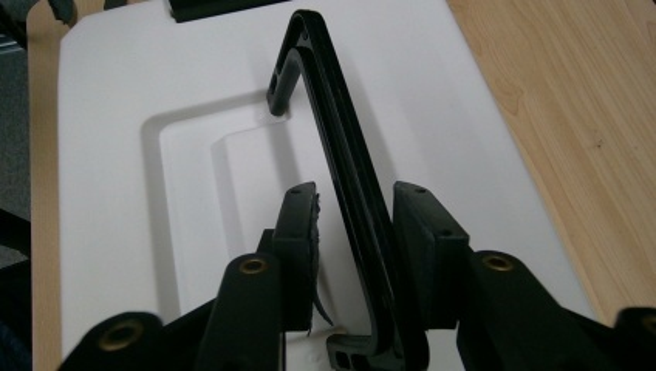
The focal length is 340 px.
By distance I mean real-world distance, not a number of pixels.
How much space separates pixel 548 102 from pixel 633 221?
0.383ft

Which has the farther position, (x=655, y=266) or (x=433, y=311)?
(x=655, y=266)

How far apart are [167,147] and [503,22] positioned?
1.085 ft

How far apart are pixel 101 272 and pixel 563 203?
311 millimetres

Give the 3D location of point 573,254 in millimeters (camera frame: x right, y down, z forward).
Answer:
(189, 53, 257)

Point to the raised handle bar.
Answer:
(341, 192)

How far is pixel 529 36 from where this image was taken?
0.317 meters

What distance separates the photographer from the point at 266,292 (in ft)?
0.199

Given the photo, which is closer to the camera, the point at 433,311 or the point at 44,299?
the point at 433,311

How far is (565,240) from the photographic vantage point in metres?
0.260

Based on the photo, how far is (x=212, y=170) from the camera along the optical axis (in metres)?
0.137

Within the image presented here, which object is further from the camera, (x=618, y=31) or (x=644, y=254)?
(x=618, y=31)

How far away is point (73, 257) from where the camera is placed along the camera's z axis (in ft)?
0.397

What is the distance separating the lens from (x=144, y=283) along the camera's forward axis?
0.120 metres

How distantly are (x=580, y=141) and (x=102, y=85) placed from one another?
34.4 cm

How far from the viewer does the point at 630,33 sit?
317 mm

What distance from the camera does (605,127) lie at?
289mm

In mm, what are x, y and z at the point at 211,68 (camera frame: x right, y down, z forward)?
(-51, -51, 146)
